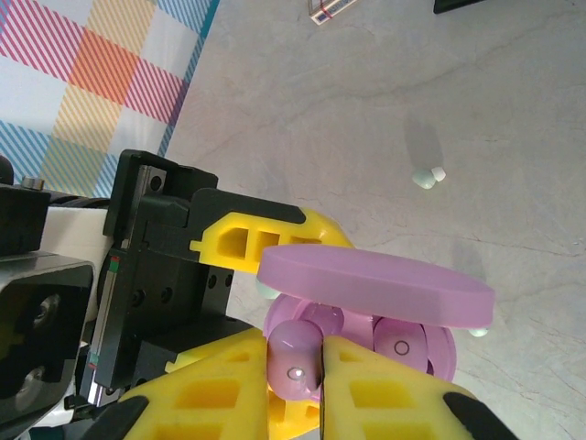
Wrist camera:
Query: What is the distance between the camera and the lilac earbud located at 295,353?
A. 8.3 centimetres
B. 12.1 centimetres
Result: A.
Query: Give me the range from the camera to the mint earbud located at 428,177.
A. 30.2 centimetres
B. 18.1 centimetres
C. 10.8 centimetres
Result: A.
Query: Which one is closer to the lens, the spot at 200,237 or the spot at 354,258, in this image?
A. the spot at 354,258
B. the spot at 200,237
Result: A.
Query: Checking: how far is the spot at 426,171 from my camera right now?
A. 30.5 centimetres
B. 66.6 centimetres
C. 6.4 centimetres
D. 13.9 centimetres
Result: A.
